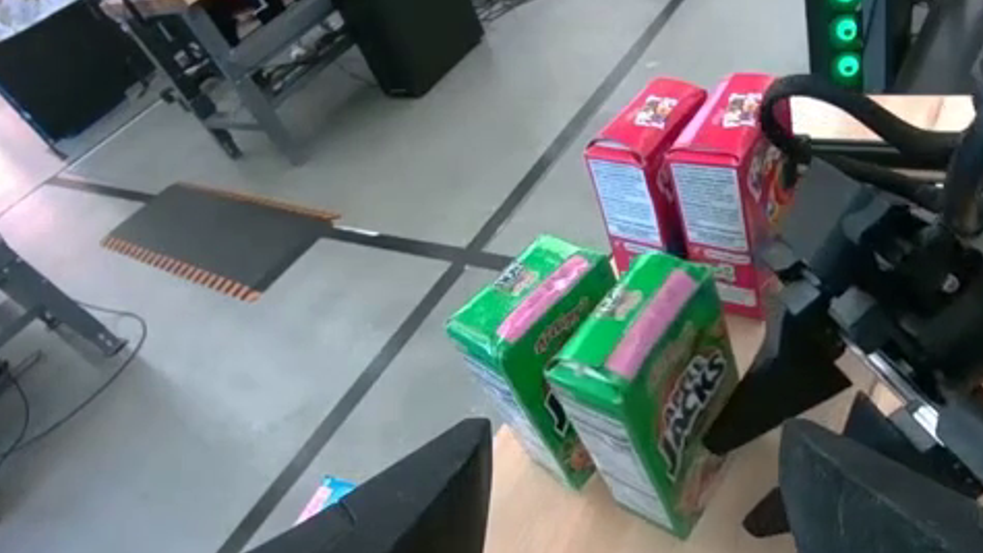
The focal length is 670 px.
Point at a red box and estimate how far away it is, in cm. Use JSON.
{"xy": [725, 162], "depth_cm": 33.0}
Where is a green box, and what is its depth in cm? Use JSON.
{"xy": [642, 373], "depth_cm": 25.7}
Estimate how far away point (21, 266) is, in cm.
236.1
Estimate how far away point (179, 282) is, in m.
2.817
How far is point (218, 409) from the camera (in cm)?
216.7
